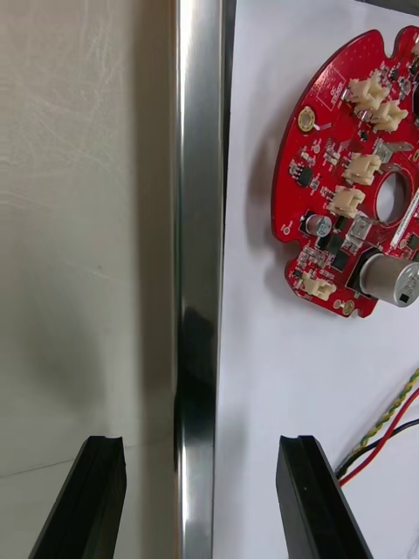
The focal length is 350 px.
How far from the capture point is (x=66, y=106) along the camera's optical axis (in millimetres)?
92

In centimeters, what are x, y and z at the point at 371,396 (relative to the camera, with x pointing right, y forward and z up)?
(7.9, 16.0, -5.5)

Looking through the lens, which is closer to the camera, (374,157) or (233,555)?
(374,157)

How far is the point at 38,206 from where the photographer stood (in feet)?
0.314

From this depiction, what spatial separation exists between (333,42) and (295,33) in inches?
0.58

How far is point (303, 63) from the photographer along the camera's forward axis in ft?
0.365

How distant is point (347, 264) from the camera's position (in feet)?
0.412

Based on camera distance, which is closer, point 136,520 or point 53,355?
point 53,355

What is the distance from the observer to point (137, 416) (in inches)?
4.81

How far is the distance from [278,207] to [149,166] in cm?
4.2

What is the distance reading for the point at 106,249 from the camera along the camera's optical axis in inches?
4.12

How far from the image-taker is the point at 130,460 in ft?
0.413

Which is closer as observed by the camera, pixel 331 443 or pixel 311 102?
pixel 311 102

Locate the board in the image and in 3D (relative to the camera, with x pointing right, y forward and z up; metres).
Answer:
(350, 175), at (0.050, 0.115, 0.035)

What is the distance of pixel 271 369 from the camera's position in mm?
137

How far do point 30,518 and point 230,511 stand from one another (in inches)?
3.15

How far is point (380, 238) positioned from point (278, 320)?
0.159 ft

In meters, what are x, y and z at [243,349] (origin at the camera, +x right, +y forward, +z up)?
(0.016, 0.130, -0.027)
